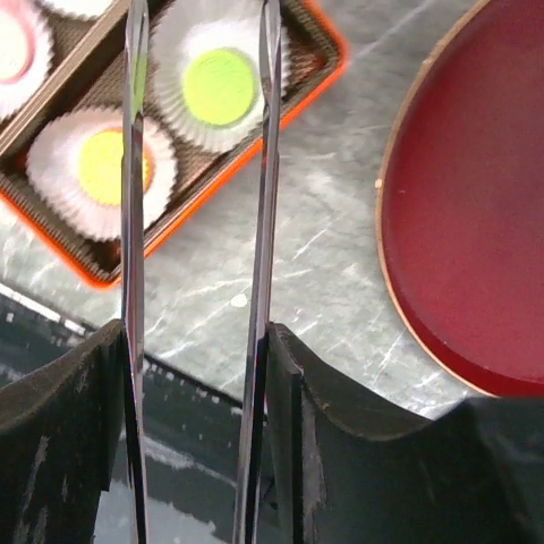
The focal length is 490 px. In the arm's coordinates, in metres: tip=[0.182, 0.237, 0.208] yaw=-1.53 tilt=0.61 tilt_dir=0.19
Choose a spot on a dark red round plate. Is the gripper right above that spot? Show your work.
Dark red round plate: pixel (534, 189)
Where the gripper would land: (240, 220)
Error right in the picture ~ 0.190 m
Error up in the picture ~ 0.023 m
Picture right, in the arm's axes = (cos(yaw), sin(yaw)) = (cos(-1.53), sin(-1.53)) = (0.041, -0.999)
Picture up, in the arm's axes = (-sin(yaw), cos(yaw)) = (0.999, 0.041)
Move = error right * picture right + error up * picture up = 0.190 * (0.041, -0.999) + 0.023 * (0.999, 0.041) = (0.031, -0.189) m
Target = tip + move = (0.182, 0.237) + (0.031, -0.189) = (0.213, 0.048) m
Length of the move = sqrt(0.031**2 + (-0.189)**2) = 0.192 m
Lined up (within 0.02 m)? 0.192 >= 0.02, so no
